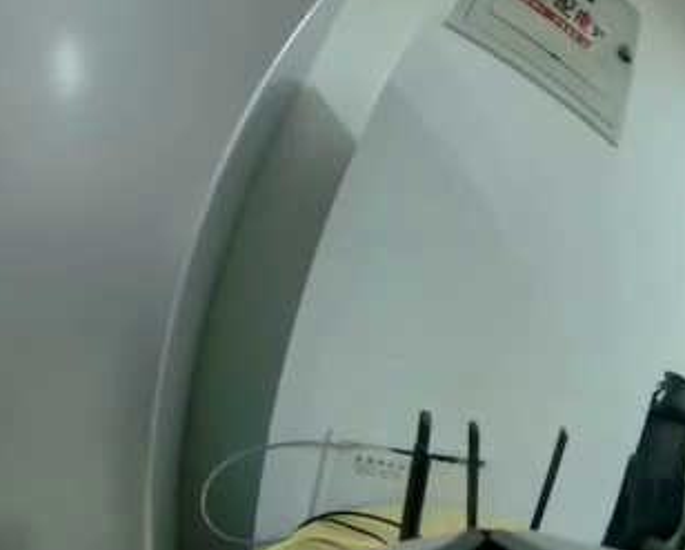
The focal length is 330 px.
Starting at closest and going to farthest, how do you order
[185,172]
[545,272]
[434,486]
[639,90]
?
[185,172]
[434,486]
[545,272]
[639,90]

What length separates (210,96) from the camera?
0.682 feet

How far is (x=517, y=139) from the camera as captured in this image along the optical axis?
56.1 cm

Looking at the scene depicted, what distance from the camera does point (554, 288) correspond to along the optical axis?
1.780 feet

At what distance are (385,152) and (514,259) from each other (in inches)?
11.00

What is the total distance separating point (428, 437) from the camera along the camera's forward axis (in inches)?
8.58

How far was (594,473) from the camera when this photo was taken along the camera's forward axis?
0.514 meters

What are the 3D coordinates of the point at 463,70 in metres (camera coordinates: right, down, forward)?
(0.187, -0.378, 0.564)

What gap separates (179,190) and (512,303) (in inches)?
20.24

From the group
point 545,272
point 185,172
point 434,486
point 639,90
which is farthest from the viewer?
point 639,90

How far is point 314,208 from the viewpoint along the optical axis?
69.1cm

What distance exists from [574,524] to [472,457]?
0.629 meters

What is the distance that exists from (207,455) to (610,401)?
86.7 cm

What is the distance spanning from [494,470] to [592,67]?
0.897 meters

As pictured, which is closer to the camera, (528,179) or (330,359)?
(330,359)

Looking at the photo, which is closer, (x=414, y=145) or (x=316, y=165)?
(x=414, y=145)

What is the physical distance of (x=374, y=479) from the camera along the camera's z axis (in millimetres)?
478

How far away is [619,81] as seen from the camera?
23.40 inches

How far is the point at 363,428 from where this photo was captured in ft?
1.631

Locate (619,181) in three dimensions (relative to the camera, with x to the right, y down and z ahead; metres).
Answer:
(0.566, -0.244, 0.576)

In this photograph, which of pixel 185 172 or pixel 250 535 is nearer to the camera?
pixel 185 172

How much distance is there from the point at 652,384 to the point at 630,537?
18.27 inches

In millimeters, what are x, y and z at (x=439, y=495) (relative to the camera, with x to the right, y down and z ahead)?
(144, 369, 469)
